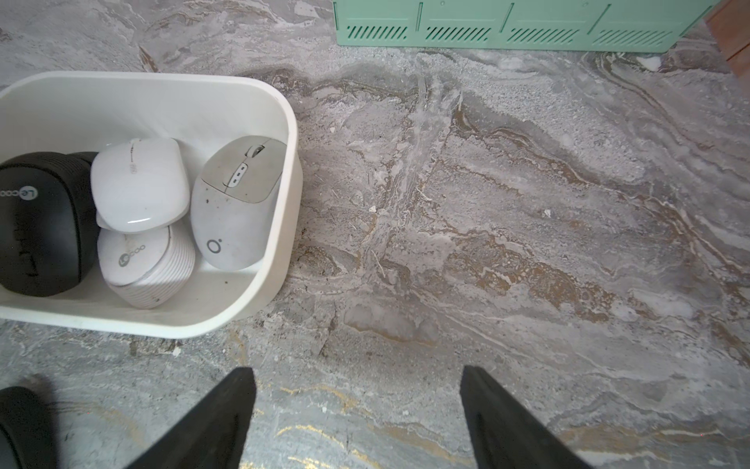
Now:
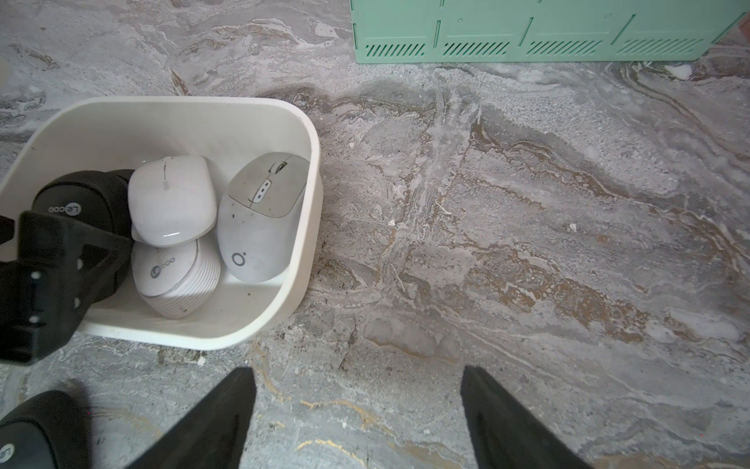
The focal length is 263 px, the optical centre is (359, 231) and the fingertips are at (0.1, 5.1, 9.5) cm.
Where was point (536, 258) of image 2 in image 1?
[512, 243]
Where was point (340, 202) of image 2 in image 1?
[320, 188]
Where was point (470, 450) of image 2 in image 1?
[454, 436]
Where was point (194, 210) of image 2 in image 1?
[164, 195]
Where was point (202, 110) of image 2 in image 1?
[172, 89]
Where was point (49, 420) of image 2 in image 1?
[10, 418]
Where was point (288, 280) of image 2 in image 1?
[264, 266]
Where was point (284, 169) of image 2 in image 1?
[262, 153]
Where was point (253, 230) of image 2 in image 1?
[229, 216]
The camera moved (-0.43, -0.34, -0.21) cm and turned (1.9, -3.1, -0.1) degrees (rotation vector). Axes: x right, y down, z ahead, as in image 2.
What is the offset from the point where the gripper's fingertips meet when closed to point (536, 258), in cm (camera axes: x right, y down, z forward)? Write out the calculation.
Match in image 1: (512, 243)
Lens distortion: small
Corrected for the turn = (512, 243) rotated by (-1.9, 3.1, 0.1) degrees = (532, 253)
Shift in y = 253 − 258 = -5 px, too small to triangulate
Depth ≈ 20.6 cm
Right of the camera = (x − centre x) × depth ÷ focal length = (536 − 359) × 20.6 ÷ 263 = 13.9 cm
Down from the camera = (y − centre y) × depth ÷ focal length = (258 − 231) × 20.6 ÷ 263 = 2.1 cm
Offset = (right, down, depth) − fingertips = (13.9, 2.1, 20.6) − (0.1, 5.1, 9.5) = (13.8, -3.0, 11.1) cm
Between the fingers? no
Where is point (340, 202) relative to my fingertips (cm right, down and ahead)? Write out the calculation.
Match in image 1: (320, 188)
Lens distortion: small
Corrected for the turn = (320, 188) rotated by (-1.9, 3.1, 0.1) degrees = (335, 197)
Shift in x = 335 − 340 = -5 px, too small to triangulate
Depth ≈ 24.0 cm
Right of the camera ≈ -1.8 cm
Down from the camera ≈ -2.4 cm
Offset = (right, down, depth) − fingertips = (-1.8, -2.4, 24.0) − (0.1, 5.1, 9.5) = (-1.9, -7.5, 14.5) cm
Between the fingers? no
